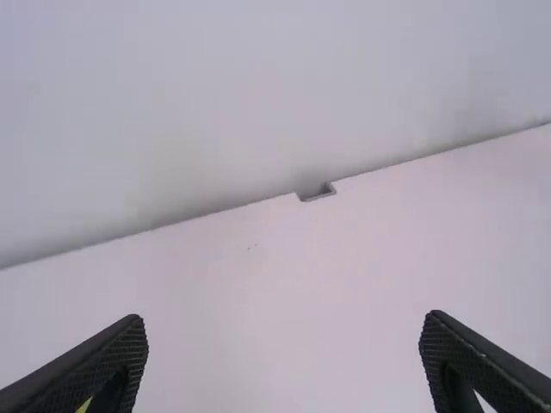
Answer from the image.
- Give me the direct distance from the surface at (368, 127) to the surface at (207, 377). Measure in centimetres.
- 45.0 centimetres
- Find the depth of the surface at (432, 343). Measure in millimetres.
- 88 millimetres
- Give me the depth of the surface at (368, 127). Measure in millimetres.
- 576 millimetres
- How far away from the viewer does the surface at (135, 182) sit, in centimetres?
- 48.5 centimetres
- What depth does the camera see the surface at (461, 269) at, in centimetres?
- 45.6 centimetres
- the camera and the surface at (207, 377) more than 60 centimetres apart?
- No
